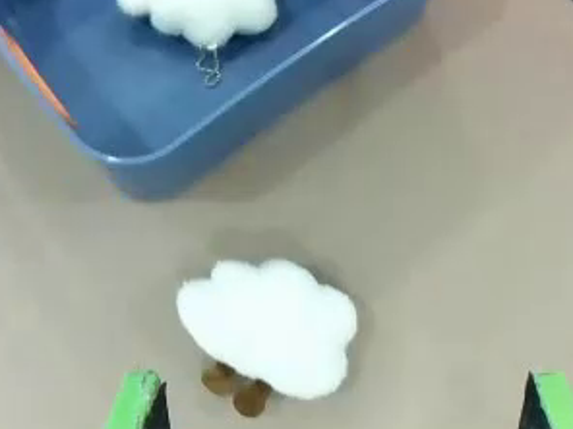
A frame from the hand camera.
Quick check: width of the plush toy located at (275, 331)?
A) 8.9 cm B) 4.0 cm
A
